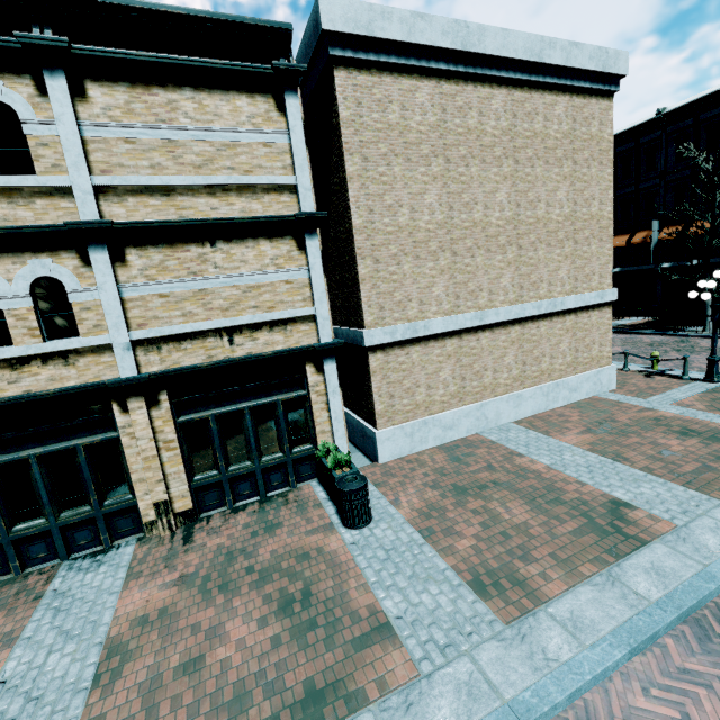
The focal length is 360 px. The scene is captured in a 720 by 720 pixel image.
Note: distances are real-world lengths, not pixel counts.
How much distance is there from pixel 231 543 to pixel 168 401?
3.11 metres

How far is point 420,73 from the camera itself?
862cm

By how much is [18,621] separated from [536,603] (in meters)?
7.97

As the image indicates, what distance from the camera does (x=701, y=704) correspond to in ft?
12.2

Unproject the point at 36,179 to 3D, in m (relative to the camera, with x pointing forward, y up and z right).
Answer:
(6.11, 3.07, -5.49)

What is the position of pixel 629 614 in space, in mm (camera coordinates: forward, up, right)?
(4598, -3254, 3441)

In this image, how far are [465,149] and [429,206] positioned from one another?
1.85 m

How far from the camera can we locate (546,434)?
991cm

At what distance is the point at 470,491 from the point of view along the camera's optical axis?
773 cm

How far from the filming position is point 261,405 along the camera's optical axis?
27.2ft

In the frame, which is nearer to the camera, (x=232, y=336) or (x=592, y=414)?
(x=232, y=336)

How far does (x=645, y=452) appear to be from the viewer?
8383 millimetres

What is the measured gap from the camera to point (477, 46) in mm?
8820

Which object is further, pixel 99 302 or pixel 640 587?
pixel 99 302

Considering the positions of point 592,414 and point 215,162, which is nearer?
point 215,162

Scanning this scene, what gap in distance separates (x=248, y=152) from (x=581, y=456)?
10.0m

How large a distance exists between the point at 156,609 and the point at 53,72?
889 cm

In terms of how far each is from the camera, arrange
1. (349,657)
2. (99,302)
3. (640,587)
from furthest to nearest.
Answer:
(99,302)
(640,587)
(349,657)

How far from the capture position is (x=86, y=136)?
6355mm

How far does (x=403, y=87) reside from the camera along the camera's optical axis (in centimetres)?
850

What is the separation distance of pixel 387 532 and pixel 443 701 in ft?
9.44

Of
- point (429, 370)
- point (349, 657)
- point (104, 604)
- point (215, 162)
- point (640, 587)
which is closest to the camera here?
point (349, 657)

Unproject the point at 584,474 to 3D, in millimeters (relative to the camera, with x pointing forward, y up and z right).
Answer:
(7785, -2469, 4854)
